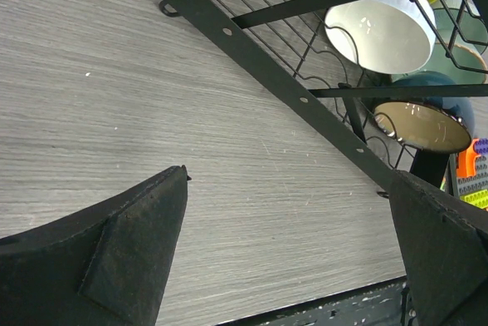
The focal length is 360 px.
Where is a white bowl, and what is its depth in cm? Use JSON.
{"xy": [379, 31], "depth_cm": 40.1}
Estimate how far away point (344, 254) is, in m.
0.466
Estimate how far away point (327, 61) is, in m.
0.424
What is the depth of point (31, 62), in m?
0.248
